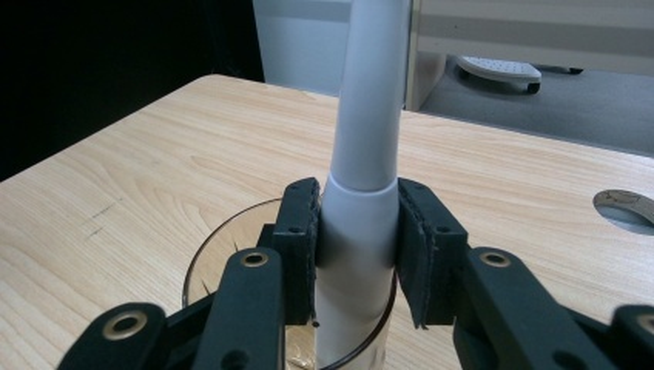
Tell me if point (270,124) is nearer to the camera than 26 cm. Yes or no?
no

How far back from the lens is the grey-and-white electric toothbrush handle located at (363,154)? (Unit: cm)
8.1 cm.

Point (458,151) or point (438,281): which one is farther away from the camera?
The farther one is point (458,151).

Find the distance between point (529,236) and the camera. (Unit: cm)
It's 24.7 cm away.

